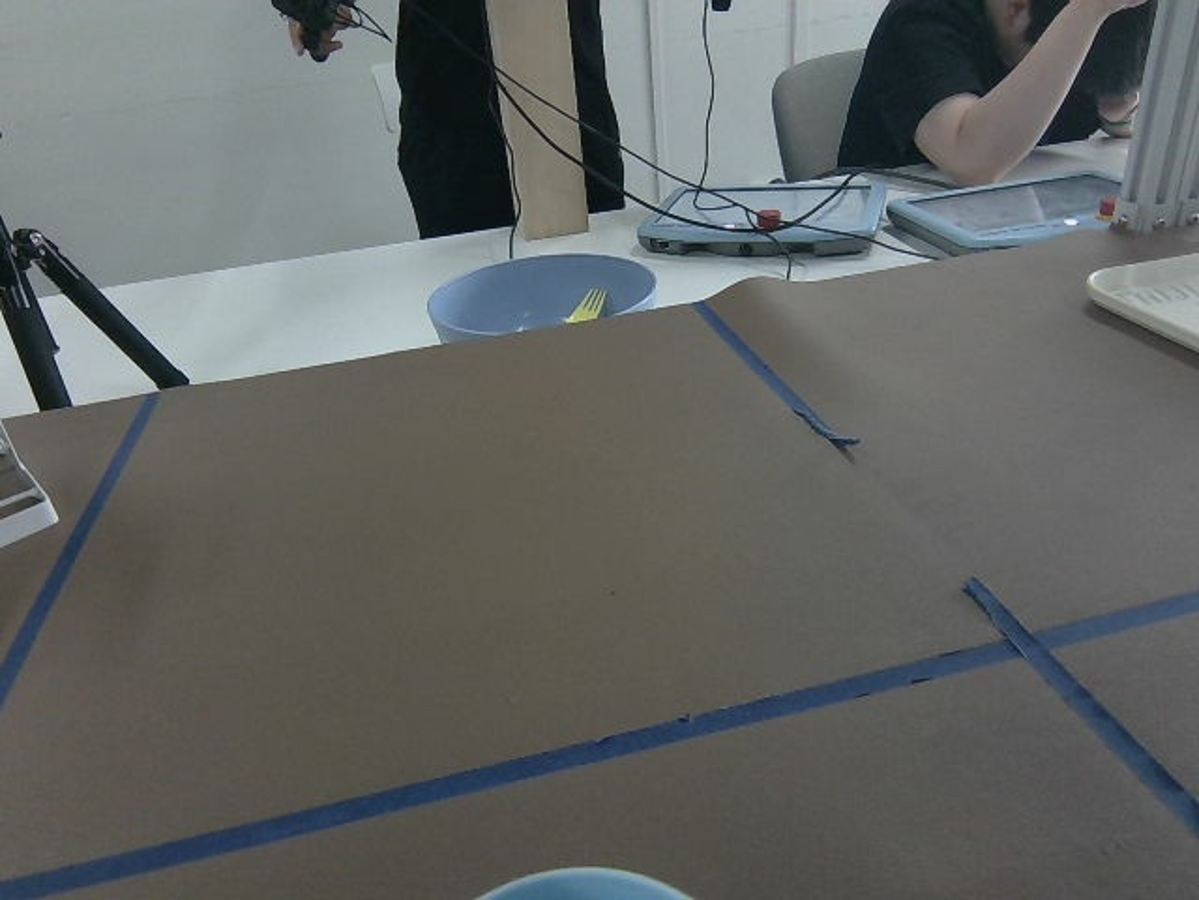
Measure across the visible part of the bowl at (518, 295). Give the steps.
True span ≈ 19.6 cm
Edge pixels: (428, 310), (651, 273)
Span in pixels = √((651 − 428)² + (310 − 273)²) = 226 px
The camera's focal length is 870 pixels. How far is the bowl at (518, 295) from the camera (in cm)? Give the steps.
Depth = focal length × true span / span in pixels = 870 × 19.6 / 226 = 75.5 cm
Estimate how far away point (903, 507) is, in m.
0.413
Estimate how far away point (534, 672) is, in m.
0.341
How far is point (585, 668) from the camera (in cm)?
34.0
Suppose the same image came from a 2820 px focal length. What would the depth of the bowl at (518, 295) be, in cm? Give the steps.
Depth = focal length × true span / span in pixels = 2820 × 19.6 / 226 = 244.6 cm
